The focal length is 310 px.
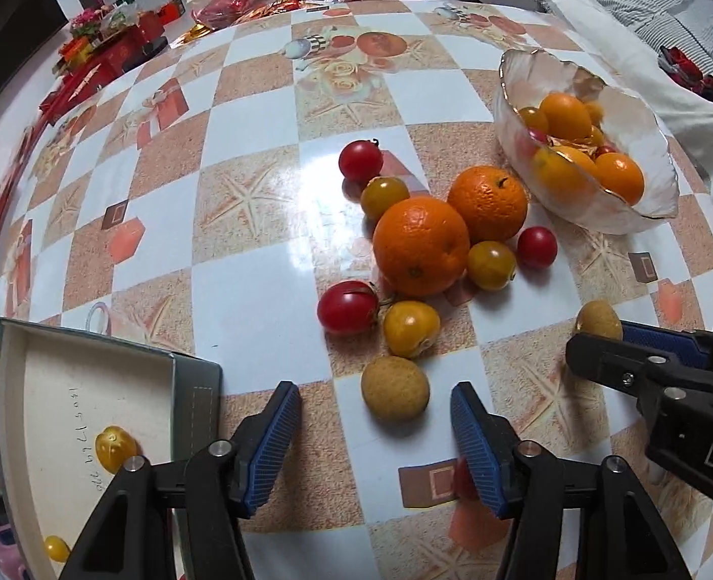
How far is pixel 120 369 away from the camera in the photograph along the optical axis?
12.7 cm

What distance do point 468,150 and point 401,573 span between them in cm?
22.2

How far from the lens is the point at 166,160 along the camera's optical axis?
175 millimetres

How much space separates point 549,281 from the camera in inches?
5.24

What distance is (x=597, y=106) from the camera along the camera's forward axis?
0.496 feet

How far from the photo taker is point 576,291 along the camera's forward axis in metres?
0.131

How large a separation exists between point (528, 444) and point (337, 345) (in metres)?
0.084

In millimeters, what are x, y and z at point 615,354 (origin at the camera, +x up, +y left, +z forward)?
(-22, -94, 83)

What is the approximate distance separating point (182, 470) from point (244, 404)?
5.6 cm

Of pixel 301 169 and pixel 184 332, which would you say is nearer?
pixel 184 332

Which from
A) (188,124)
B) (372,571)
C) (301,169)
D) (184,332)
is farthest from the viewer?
(188,124)

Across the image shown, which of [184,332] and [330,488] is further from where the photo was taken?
[184,332]

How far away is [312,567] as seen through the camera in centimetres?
9.7

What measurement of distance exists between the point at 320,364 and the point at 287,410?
28 millimetres

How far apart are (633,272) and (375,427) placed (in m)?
0.172

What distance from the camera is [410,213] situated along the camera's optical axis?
0.110 m

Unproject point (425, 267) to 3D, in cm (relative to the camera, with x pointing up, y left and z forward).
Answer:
(0.8, -2.4, 10.9)

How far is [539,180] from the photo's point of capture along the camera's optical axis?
124 millimetres

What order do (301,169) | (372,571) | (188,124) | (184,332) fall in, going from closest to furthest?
(372,571) → (184,332) → (301,169) → (188,124)

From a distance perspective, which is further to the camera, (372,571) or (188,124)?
(188,124)

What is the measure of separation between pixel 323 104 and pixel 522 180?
0.436 ft

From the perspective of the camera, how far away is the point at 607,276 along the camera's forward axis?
0.132 metres

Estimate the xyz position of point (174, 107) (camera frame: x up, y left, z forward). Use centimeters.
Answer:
(15.5, 15.5, 19.7)
